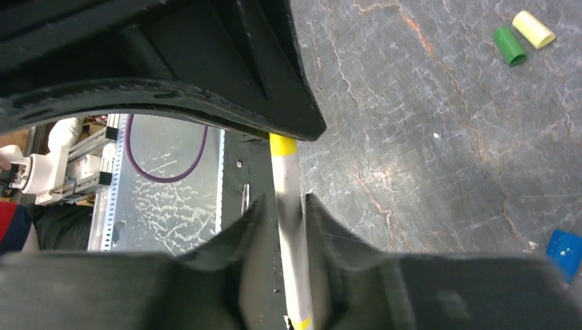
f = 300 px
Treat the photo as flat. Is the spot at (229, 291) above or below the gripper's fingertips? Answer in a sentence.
In the photo, the spot at (229, 291) is below the gripper's fingertips.
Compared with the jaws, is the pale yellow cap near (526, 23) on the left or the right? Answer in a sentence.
In this image, the pale yellow cap near (526, 23) sits on the gripper's right.
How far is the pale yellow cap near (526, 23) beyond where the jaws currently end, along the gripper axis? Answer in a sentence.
The forward distance from the fingertips along the tool axis to the pale yellow cap near (526, 23) is 148 mm.
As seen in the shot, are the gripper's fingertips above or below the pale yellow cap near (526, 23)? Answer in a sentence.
In the shot, the gripper's fingertips are below the pale yellow cap near (526, 23).
